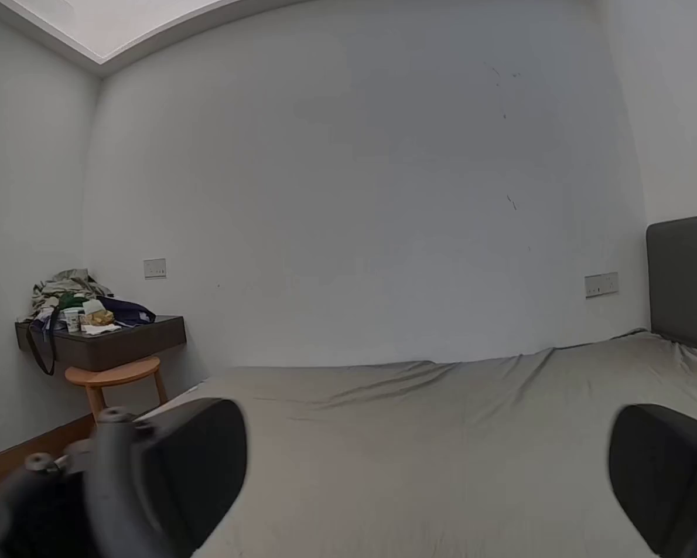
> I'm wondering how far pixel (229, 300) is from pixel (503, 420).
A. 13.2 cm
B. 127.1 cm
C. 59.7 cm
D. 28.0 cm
B
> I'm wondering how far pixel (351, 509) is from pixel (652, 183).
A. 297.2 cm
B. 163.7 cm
B
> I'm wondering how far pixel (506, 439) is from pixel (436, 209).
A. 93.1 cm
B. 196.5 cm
A
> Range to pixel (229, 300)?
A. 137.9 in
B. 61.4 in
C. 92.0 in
B
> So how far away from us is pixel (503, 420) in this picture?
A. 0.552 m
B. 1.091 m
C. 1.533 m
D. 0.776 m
D
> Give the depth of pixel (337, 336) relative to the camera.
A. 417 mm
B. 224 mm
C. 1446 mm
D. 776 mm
C
